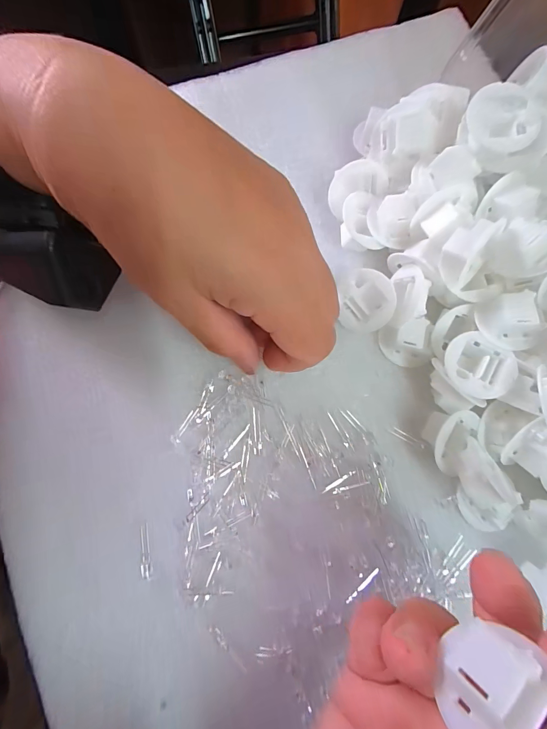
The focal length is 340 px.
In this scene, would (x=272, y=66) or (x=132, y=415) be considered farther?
(x=272, y=66)

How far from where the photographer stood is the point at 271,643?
0.161 meters

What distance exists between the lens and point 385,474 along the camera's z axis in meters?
0.177

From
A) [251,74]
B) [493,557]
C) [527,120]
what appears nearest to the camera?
[493,557]

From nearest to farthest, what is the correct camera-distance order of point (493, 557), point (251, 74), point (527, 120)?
point (493, 557)
point (527, 120)
point (251, 74)

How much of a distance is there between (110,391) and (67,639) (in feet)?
0.386

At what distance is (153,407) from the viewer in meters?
0.179

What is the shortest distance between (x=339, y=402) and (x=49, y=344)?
0.521 feet

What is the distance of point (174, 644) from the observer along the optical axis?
0.531 feet

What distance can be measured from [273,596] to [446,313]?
0.545 feet

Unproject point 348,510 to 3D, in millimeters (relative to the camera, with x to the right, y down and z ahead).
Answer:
(38, 74, 172)

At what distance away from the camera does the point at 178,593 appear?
0.531ft

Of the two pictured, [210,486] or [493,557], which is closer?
[493,557]

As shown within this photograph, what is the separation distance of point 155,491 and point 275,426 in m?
0.068

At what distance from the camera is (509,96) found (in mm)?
155

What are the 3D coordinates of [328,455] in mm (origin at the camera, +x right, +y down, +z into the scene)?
(29, 47, 176)

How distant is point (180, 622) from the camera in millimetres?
162

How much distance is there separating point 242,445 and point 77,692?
134mm

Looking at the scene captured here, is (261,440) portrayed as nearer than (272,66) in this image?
Yes

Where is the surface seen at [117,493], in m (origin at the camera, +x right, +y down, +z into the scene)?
(-0.078, 0.065, 0.170)

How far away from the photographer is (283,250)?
0.391 ft

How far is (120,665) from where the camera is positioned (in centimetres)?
16.1

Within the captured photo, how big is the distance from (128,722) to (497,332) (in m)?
0.251
